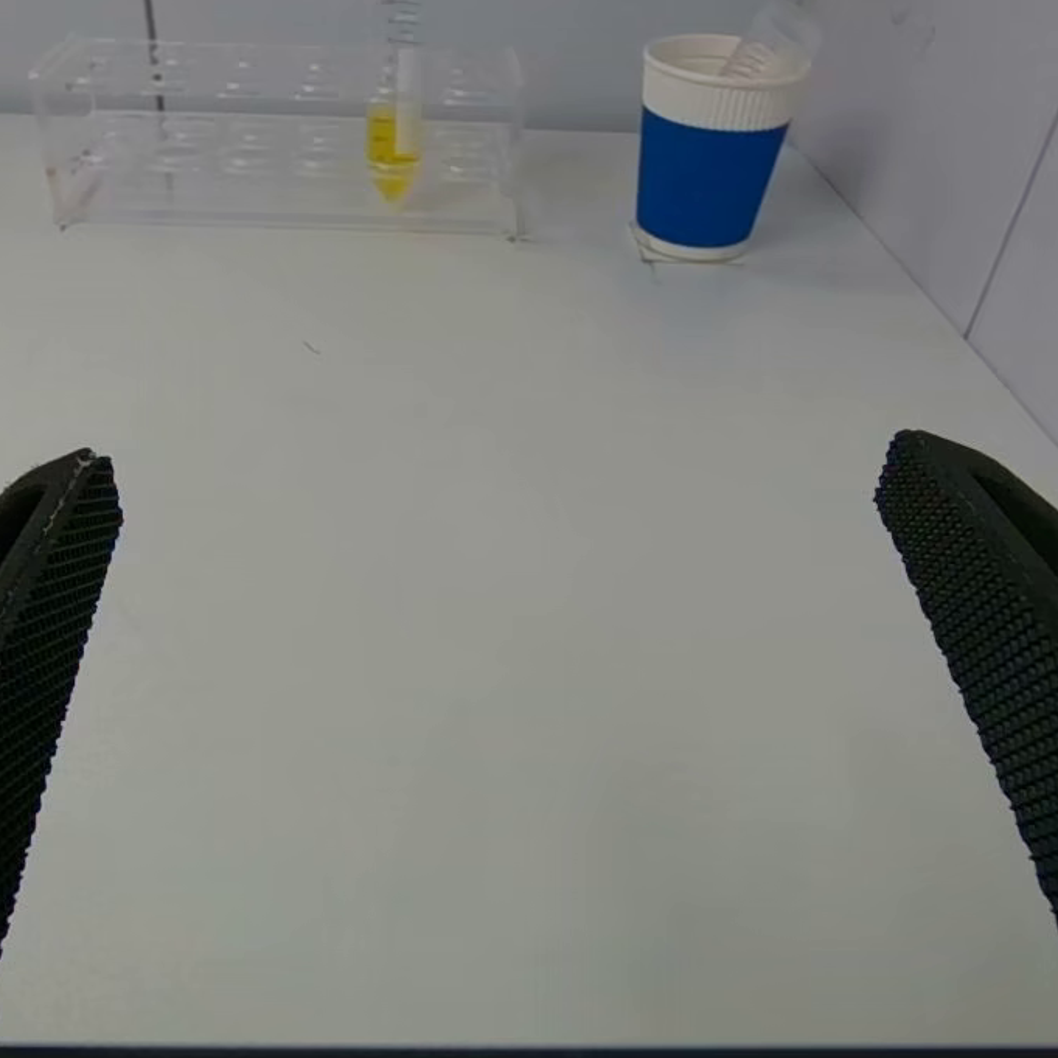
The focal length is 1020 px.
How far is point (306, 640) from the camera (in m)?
0.294
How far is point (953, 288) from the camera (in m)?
0.468
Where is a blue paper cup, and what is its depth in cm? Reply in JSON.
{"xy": [713, 115], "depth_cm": 45.3}
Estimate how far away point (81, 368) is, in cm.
40.6
